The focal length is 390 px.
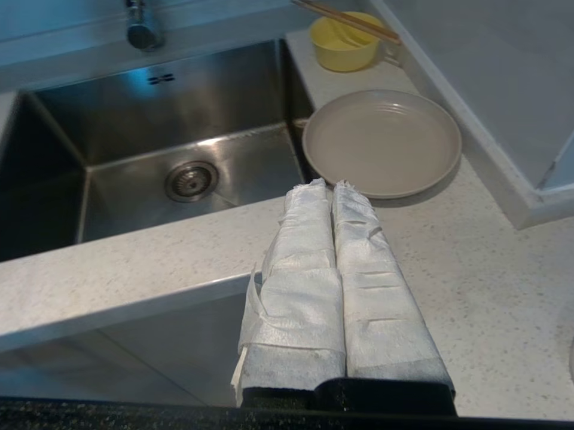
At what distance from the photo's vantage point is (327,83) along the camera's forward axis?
0.62m

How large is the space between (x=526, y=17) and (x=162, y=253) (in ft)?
1.48

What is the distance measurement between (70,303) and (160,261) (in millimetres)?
108

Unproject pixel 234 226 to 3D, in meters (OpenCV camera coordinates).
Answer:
(-0.065, 0.014, 0.477)

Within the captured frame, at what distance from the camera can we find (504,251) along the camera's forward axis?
0.41 metres

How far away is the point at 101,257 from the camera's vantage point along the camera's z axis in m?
0.47

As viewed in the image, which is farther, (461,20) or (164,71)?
(164,71)

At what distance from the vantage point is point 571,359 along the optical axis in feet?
1.08

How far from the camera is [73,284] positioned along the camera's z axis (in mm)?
452

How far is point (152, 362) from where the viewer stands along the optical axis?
60.6cm

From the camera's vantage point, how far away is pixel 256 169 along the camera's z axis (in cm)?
81.5

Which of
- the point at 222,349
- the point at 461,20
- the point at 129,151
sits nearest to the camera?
the point at 461,20

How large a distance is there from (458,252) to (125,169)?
0.73m

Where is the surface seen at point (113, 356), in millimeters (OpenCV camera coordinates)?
(-256, 209, 566)

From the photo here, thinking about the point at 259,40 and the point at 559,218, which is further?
the point at 259,40

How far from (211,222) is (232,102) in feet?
1.39

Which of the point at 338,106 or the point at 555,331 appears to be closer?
the point at 555,331

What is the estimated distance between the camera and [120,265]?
18.17 inches

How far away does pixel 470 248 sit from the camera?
0.42 meters

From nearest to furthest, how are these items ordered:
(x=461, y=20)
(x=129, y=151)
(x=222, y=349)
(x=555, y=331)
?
(x=555, y=331) → (x=461, y=20) → (x=222, y=349) → (x=129, y=151)

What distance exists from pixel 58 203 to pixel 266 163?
41.5 cm

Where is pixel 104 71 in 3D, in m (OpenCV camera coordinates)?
(-0.348, -0.274, 0.735)

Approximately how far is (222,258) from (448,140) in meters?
0.32
